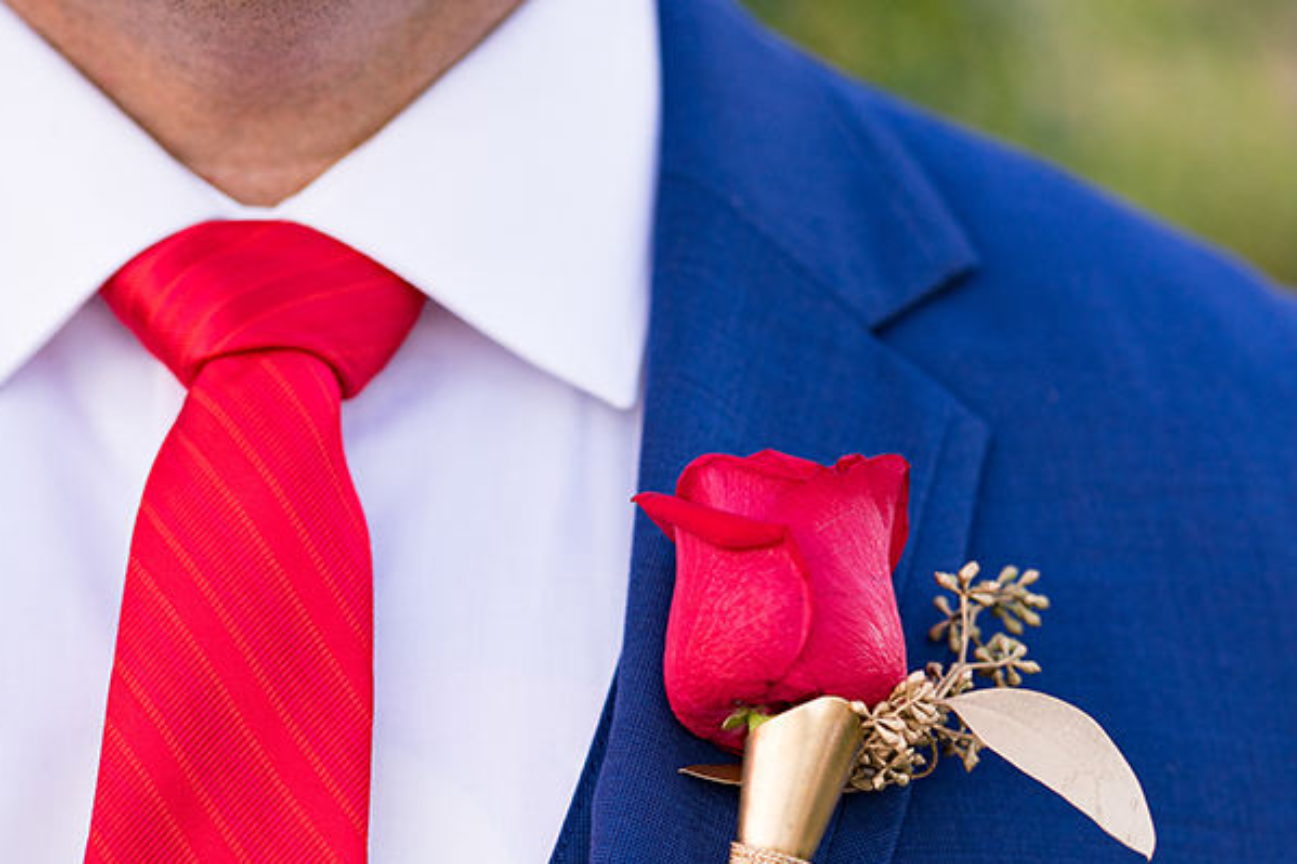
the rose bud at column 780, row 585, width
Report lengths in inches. Somewhere near 2.2 inches.
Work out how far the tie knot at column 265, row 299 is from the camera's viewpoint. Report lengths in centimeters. That's 52.0 centimeters.
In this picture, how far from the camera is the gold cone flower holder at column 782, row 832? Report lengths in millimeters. About 456 millimeters from the camera.
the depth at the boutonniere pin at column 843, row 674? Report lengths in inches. The depth is 18.1 inches.
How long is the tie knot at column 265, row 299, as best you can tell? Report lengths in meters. I'd guess 0.064 meters.
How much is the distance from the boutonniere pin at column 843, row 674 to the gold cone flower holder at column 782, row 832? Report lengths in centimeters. They're about 3.0 centimeters apart.
